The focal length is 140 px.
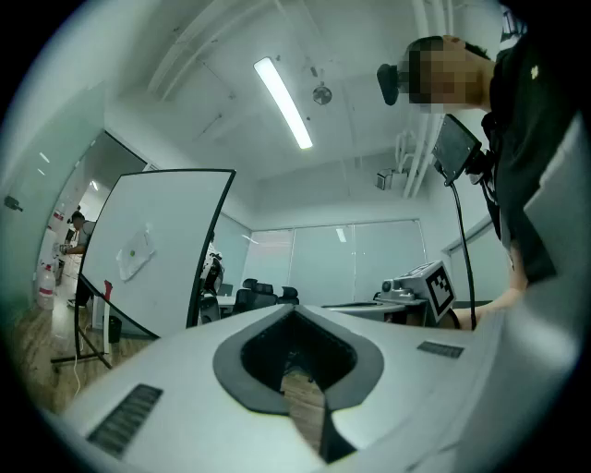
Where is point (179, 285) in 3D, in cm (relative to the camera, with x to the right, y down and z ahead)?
(-46.5, 20.1, 45.3)

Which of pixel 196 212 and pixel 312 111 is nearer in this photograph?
pixel 196 212

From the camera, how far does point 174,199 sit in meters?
0.590

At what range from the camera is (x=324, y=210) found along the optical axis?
8.706 ft

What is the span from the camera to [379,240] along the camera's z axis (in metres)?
2.076

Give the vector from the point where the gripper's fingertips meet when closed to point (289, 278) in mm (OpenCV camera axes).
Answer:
(-102, 734, 2371)

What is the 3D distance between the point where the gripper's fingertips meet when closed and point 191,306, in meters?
0.558

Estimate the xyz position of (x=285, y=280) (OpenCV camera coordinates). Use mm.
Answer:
(-163, 829, 2501)

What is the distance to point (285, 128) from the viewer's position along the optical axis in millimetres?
2081

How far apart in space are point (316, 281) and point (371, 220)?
55.99 inches

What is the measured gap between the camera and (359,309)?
0.468 ft

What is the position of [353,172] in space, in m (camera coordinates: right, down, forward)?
(1.224, -1.325, 2.644)

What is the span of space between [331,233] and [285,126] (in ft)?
6.744

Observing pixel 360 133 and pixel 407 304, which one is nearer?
pixel 407 304

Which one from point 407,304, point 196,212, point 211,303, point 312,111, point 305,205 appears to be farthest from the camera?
point 305,205

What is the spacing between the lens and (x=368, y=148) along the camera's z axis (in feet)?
7.108

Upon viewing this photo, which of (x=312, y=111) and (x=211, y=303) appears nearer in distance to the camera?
(x=211, y=303)

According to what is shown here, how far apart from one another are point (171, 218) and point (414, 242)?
2817mm

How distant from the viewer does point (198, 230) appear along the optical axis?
0.541m

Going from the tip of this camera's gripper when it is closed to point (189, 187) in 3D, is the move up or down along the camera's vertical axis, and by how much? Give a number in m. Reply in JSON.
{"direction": "up", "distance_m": 0.307}

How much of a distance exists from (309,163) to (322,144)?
0.564 metres

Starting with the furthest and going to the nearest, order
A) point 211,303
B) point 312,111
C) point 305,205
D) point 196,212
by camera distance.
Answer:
point 305,205 → point 312,111 → point 211,303 → point 196,212

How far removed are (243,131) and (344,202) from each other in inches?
92.31

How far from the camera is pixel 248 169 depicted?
122.09 inches

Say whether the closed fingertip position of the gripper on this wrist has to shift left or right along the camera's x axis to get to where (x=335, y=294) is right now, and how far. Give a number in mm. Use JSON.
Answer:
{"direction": "right", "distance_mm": 642}

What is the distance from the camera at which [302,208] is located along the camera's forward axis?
2.866 meters

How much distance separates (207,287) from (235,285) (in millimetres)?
1483
